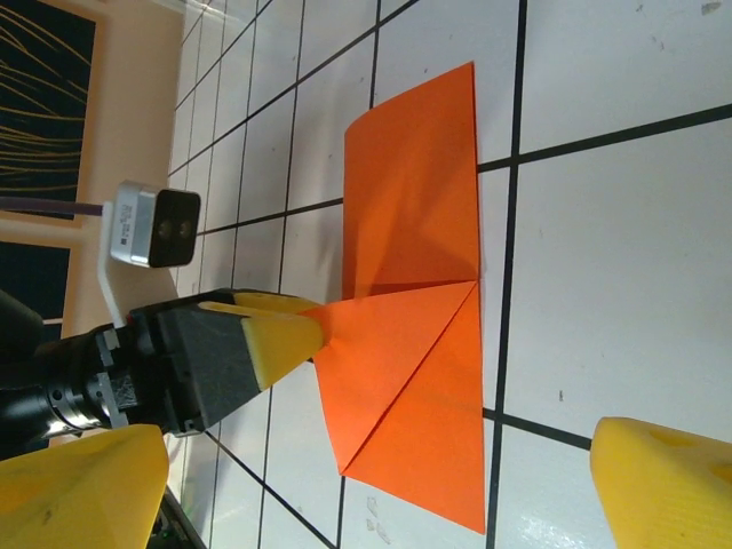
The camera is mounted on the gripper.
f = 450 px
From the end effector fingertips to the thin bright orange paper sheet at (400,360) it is 5in.
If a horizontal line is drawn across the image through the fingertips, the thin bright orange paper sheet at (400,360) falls above it.
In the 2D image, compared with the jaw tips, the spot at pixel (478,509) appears lower.
